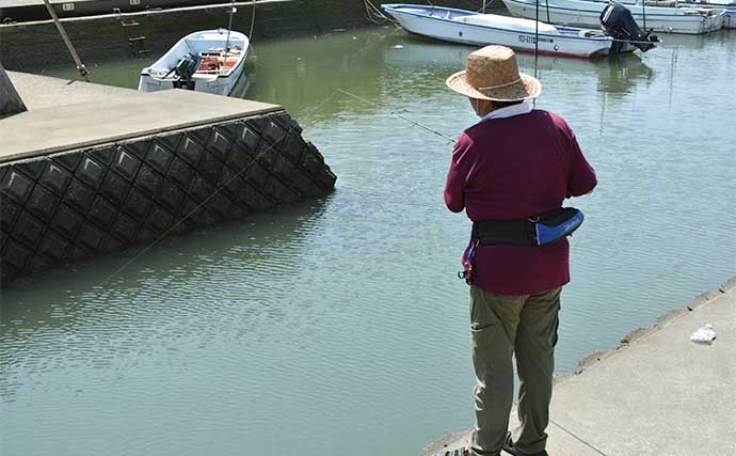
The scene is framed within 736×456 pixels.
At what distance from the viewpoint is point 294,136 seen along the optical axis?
26.9 ft

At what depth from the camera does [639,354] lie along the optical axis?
4250 millimetres

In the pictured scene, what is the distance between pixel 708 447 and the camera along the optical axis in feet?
11.2

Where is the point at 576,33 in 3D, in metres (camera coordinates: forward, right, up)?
(18.03, 4.24, 3.95)

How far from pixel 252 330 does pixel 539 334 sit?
9.69 feet

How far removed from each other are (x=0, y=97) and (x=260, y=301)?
12.4 ft

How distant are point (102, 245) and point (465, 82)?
4.53 m

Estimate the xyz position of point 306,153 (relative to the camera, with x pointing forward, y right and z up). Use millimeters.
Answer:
(8289, -574, 699)

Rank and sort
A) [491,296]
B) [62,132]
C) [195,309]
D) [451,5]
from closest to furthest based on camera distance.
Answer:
[491,296], [195,309], [62,132], [451,5]

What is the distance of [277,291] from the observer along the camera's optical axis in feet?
21.1

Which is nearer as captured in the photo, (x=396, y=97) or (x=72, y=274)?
(x=72, y=274)

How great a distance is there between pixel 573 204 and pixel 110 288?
4098 mm

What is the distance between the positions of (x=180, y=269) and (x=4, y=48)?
38.9 ft

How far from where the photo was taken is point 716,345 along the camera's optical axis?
4.29m

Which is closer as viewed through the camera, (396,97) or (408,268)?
(408,268)

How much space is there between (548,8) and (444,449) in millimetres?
21146

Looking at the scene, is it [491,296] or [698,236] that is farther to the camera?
[698,236]

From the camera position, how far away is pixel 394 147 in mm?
10281

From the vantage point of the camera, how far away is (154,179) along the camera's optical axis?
722 centimetres

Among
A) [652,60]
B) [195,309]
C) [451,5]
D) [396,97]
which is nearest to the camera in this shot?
[195,309]

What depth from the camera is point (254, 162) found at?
25.8ft

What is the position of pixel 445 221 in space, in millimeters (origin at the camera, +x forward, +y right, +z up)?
(7766, 678, 56)

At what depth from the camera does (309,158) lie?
833 cm
